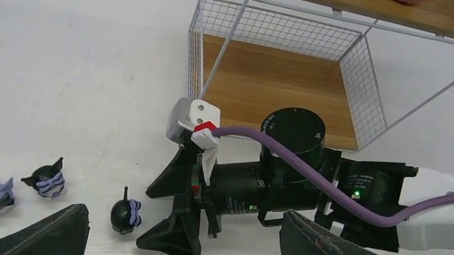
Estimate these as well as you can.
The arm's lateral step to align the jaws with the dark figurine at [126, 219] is 3.0 in to the left.
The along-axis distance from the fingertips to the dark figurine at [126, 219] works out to 5.2 in.
